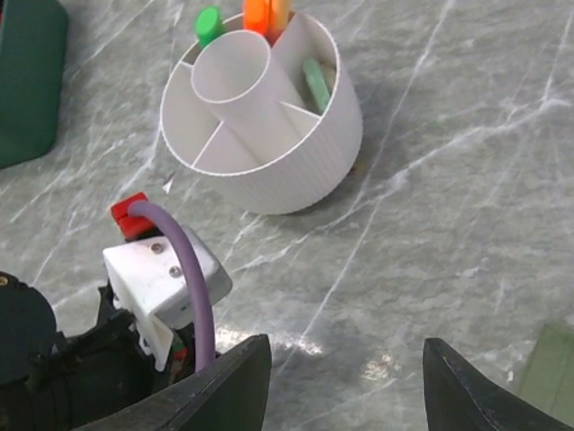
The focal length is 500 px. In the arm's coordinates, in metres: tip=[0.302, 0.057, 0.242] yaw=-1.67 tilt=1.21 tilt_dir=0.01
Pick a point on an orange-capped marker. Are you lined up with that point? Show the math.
Orange-capped marker: pixel (257, 9)
Going straight down, the gripper lands at: (446, 410)
Offset right in the picture ≈ -0.105 m
Offset up in the picture ≈ 0.274 m
Picture right, in the arm's axes = (cos(yaw), sin(yaw)) = (cos(-1.67), sin(-1.67)) = (-0.099, -0.995)
Picture up, in the arm's axes = (-sin(yaw), cos(yaw)) = (0.995, -0.099)
Move = offset right · picture right + offset up · picture up = -0.105 · (-0.099, -0.995) + 0.274 · (0.995, -0.099) = (0.283, 0.077) m
New position = tip + move = (0.302, 0.057) + (0.283, 0.077) = (0.585, 0.134) m
Length of the move = √(0.283² + 0.077²) = 0.293 m
Lined up (within 0.02 m)? 0.293 ≥ 0.02, so no
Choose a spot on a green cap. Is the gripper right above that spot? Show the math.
Green cap: pixel (208, 27)
Going straight down, the gripper lands at: (446, 410)
Offset right in the picture ≈ -0.140 m
Offset up in the picture ≈ 0.261 m
Picture right, in the arm's axes = (cos(yaw), sin(yaw)) = (cos(-1.67), sin(-1.67)) = (-0.099, -0.995)
Picture up, in the arm's axes = (-sin(yaw), cos(yaw)) = (0.995, -0.099)
Move = offset right · picture right + offset up · picture up = -0.140 · (-0.099, -0.995) + 0.261 · (0.995, -0.099) = (0.274, 0.113) m
New position = tip + move = (0.302, 0.057) + (0.274, 0.113) = (0.576, 0.170) m
Length of the move = √(0.274² + 0.113²) = 0.296 m
Lined up (within 0.02 m)? 0.296 ≥ 0.02, so no
